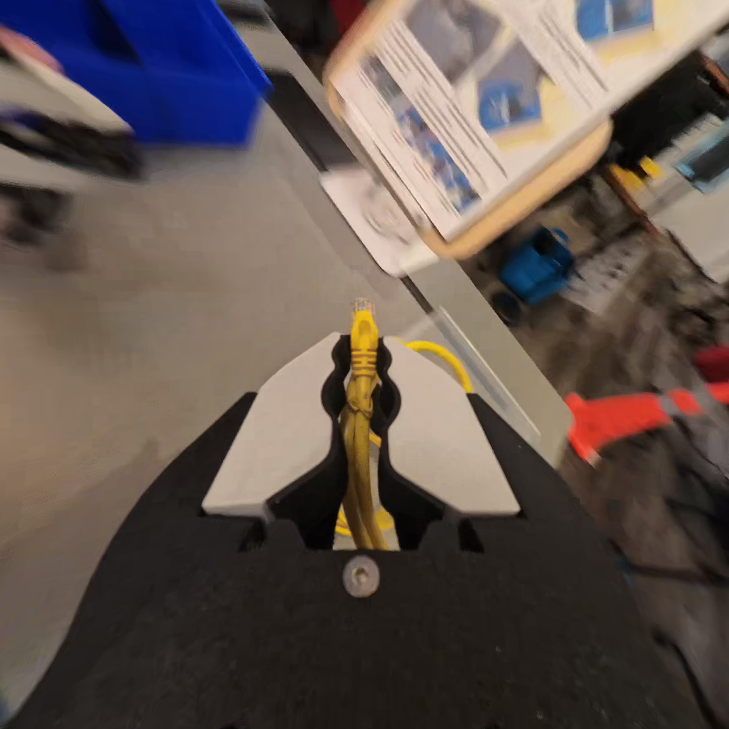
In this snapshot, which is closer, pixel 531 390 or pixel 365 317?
pixel 365 317

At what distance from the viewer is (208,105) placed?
0.405m

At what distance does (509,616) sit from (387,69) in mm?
568

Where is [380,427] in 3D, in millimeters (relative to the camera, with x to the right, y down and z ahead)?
(16, 62, 303)

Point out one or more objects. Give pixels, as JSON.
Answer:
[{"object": "yellow ethernet cord", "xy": [363, 351]}, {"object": "blue plastic bin", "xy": [158, 67]}]

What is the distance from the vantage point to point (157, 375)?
316mm

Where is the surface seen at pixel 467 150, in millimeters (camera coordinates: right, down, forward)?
(132, -276, 394)

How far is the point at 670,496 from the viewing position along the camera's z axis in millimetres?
1992

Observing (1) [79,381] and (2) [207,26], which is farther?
(2) [207,26]

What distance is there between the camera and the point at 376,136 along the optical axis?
1.402 feet

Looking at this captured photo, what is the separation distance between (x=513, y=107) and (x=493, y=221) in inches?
5.02

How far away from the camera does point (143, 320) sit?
330 millimetres

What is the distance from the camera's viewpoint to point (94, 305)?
31.4 cm

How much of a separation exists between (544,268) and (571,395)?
78.9 cm

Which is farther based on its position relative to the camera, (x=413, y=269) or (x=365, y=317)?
(x=413, y=269)

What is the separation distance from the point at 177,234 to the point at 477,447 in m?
0.447

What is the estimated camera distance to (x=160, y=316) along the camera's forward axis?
33.9cm

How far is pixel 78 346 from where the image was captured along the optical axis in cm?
29.4
